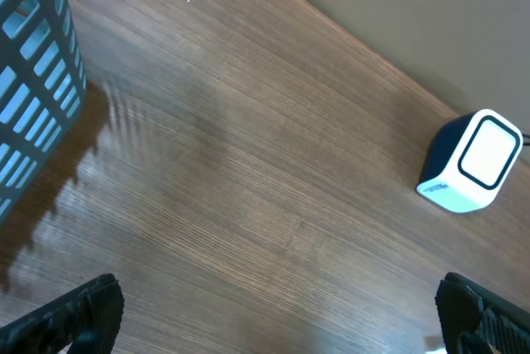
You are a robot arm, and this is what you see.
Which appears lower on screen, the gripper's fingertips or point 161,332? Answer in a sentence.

Point 161,332 is lower in the image.

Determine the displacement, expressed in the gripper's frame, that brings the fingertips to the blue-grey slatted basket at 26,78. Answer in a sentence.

The hand-frame displacement from the fingertips to the blue-grey slatted basket at 26,78 is 6.4 in left, 1.6 in up and 5.4 in forward.

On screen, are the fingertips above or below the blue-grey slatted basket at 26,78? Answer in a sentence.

The fingertips appear below the blue-grey slatted basket at 26,78 in the image.

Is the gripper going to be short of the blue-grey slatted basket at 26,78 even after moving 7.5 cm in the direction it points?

yes

